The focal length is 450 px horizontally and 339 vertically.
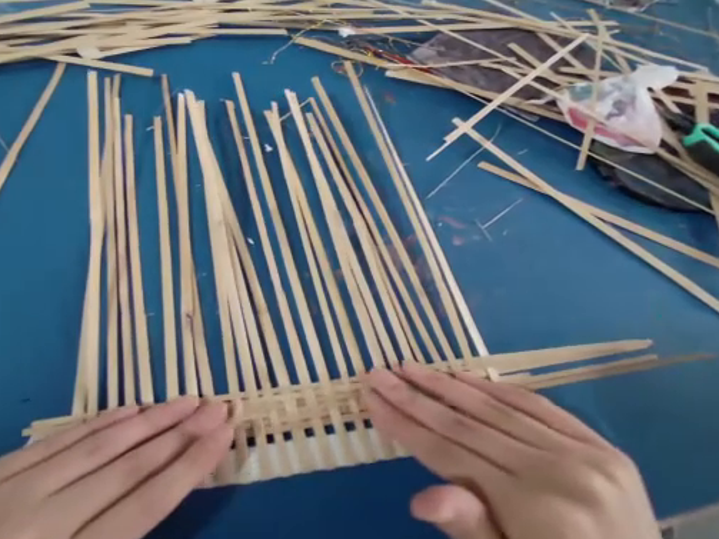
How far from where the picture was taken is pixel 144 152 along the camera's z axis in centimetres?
27.8

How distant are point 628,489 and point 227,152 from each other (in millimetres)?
295

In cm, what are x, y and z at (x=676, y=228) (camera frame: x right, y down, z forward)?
(21.5, -4.3, 35.5)

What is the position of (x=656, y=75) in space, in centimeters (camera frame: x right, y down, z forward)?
(24.2, -21.7, 39.1)

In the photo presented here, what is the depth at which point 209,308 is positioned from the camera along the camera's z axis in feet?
0.805

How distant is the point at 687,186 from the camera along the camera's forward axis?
37.2 centimetres

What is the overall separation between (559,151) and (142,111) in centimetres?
32.3

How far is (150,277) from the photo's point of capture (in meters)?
0.244

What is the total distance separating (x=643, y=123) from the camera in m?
0.374

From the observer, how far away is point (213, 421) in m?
0.215

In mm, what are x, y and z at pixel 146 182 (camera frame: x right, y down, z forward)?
(-141, -76, 269)

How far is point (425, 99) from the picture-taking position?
1.192 feet

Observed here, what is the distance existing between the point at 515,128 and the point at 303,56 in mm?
193

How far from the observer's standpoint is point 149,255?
0.250 m

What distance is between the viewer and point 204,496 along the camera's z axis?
0.215m

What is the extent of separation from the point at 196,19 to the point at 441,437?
17.50 inches

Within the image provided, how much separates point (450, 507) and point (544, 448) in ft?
0.189

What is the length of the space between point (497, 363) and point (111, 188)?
262 millimetres
